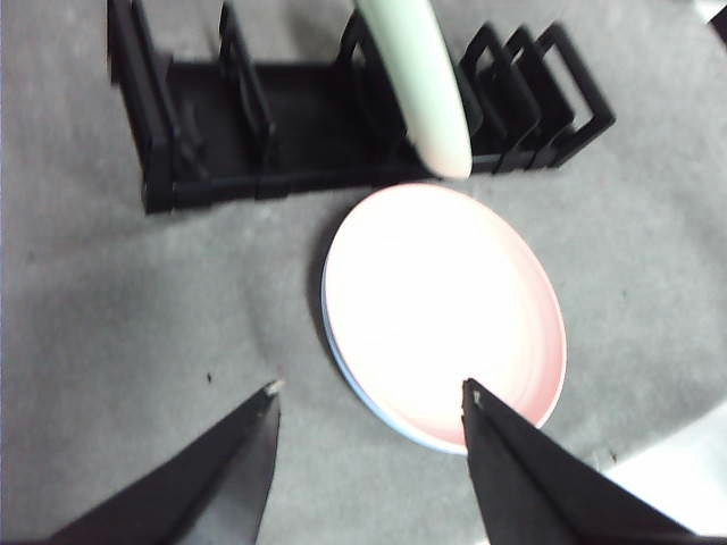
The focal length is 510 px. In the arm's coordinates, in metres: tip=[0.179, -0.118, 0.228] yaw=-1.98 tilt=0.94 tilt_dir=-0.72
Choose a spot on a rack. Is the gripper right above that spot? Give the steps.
Rack: at (215, 147)
Going straight down, the gripper lands at: (232, 497)
Error right in the image ≈ -0.046 m
Error up in the image ≈ 0.226 m
Image right, in the arm's axes = (cos(yaw), sin(yaw)) = (cos(-1.98), sin(-1.98)) = (-0.398, -0.917)
Image up, in the arm's axes = (-sin(yaw), cos(yaw)) = (0.917, -0.398)
Move = error right × image right + error up × image up = -0.046 × (-0.398, -0.917) + 0.226 × (0.917, -0.398) = (0.226, -0.048) m
Goal = tip + move = (0.179, -0.118) + (0.226, -0.048) = (0.405, -0.166) m
Length of the move = √(0.226² + (-0.048)²) = 0.231 m
Lined up (within 0.02 m)? 0.231 ≥ 0.02, so no
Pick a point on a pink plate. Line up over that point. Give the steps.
Pink plate: at (443, 308)
Going straight down, the gripper lands at: (232, 497)
Error right in the image ≈ 0.144 m
Error up in the image ≈ 0.142 m
Image right, in the arm's axes = (cos(yaw), sin(yaw)) = (cos(-1.98), sin(-1.98)) = (-0.398, -0.917)
Image up, in the arm's axes = (-sin(yaw), cos(yaw)) = (0.917, -0.398)
Move = error right × image right + error up × image up = 0.144 × (-0.398, -0.917) + 0.142 × (0.917, -0.398) = (0.073, -0.189) m
Goal = tip + move = (0.179, -0.118) + (0.073, -0.189) = (0.252, -0.307) m
Length of the move = √(0.073² + (-0.189)²) = 0.203 m
Lined up already (within 0.02 m)? 0.203 ≥ 0.02, so no
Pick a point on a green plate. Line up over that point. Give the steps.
Green plate: at (422, 78)
Going straight down, the gripper lands at: (232, 497)
Error right in the image ≈ 0.058 m
Error up in the image ≈ 0.210 m
Image right, in the arm's axes = (cos(yaw), sin(yaw)) = (cos(-1.98), sin(-1.98)) = (-0.398, -0.917)
Image up, in the arm's axes = (-sin(yaw), cos(yaw)) = (0.917, -0.398)
Move = error right × image right + error up × image up = 0.058 × (-0.398, -0.917) + 0.210 × (0.917, -0.398) = (0.169, -0.137) m
Goal = tip + move = (0.179, -0.118) + (0.169, -0.137) = (0.348, -0.255) m
Length of the move = √(0.169² + (-0.137)²) = 0.218 m
Lined up already (within 0.02 m)? 0.218 ≥ 0.02, so no
